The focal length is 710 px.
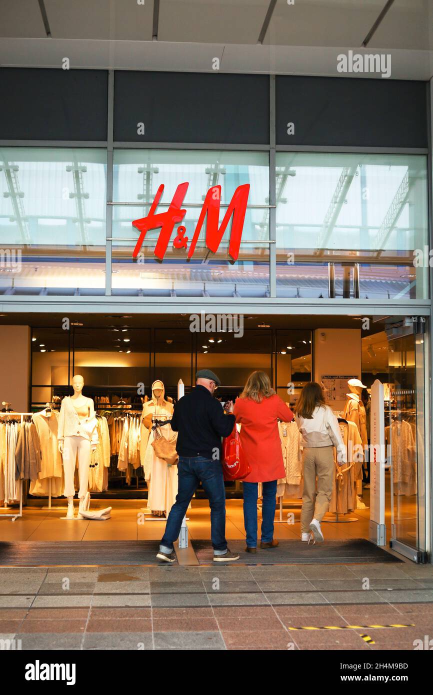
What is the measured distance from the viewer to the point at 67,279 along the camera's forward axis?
6.96m

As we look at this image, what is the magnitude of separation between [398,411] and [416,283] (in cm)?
134

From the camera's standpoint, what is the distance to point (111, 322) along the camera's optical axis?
36.7ft

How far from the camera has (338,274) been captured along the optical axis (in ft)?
23.5

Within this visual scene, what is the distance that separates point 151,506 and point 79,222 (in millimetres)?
3536

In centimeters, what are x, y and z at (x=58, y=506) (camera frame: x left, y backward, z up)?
(241, -1080, -243)

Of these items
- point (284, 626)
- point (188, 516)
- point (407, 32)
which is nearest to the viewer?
point (284, 626)

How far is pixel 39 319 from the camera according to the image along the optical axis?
36.1 feet

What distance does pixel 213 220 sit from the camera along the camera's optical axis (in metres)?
7.04

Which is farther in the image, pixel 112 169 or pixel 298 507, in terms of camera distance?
pixel 298 507

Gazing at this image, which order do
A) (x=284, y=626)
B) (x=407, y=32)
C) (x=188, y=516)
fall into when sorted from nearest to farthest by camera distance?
(x=284, y=626)
(x=407, y=32)
(x=188, y=516)

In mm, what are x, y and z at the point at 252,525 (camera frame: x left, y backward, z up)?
(-352, -6953, -1753)

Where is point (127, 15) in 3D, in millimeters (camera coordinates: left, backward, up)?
(817, -6508, 3053)

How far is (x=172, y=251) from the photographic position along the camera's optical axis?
704 cm

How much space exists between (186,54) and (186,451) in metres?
3.88

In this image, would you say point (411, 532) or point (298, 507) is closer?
point (411, 532)

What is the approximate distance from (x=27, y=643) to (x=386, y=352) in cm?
1230

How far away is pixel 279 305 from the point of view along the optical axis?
7.04m

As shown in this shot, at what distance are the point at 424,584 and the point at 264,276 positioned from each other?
3.19m

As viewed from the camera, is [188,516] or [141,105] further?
[188,516]

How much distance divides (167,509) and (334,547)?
2199 mm

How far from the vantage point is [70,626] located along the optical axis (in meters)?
4.73

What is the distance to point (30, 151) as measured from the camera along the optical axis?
277 inches
